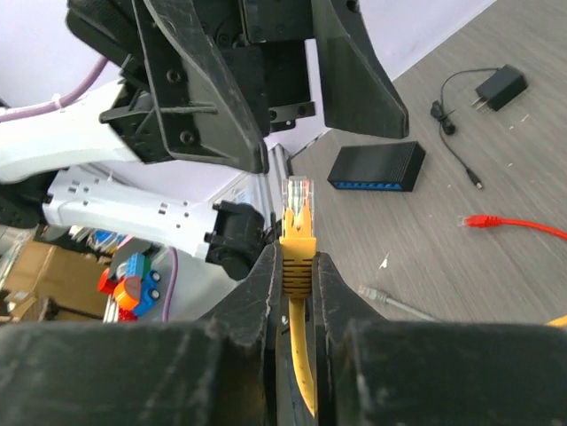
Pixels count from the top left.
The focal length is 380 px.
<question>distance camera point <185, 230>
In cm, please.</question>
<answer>roughly 48.4cm</answer>
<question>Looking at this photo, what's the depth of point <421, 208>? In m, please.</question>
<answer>roughly 0.484m</answer>
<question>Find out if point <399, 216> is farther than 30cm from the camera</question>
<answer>yes</answer>
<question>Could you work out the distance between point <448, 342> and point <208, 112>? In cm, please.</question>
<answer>roughly 16.0cm</answer>
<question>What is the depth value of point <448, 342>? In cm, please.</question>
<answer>roughly 3.2cm</answer>
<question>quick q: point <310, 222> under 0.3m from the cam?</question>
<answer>yes</answer>
